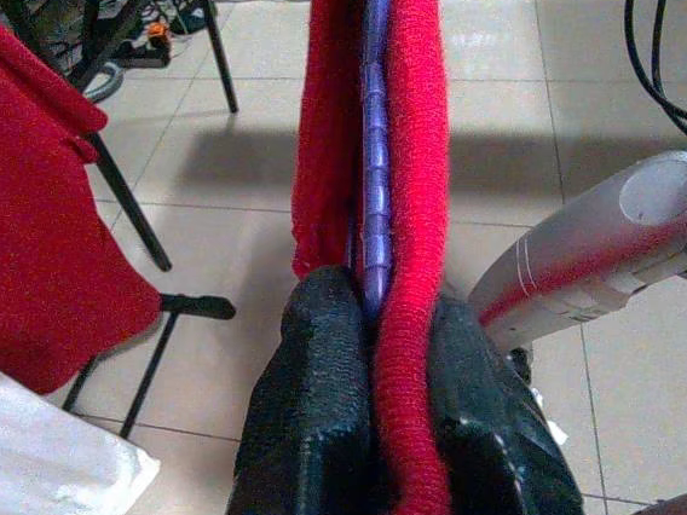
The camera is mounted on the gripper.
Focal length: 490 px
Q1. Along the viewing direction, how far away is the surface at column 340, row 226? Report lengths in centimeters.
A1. roughly 14.4 cm

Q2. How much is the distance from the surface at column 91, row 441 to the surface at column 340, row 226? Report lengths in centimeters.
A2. roughly 78.7 cm

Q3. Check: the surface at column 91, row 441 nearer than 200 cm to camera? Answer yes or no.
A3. yes

